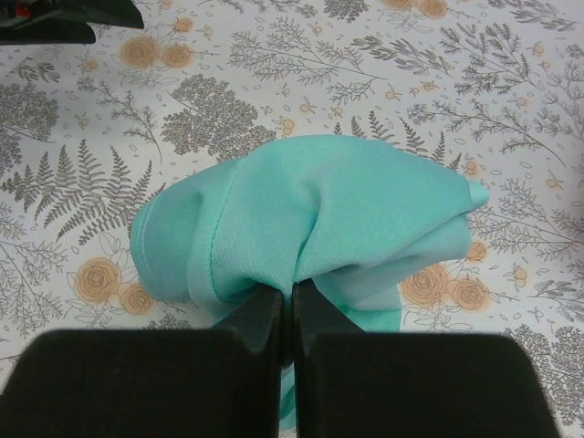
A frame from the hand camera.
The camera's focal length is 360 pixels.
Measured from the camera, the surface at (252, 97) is 0.361 m away.
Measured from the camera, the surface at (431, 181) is 0.140 m away.
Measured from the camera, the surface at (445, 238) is 0.142 m away.
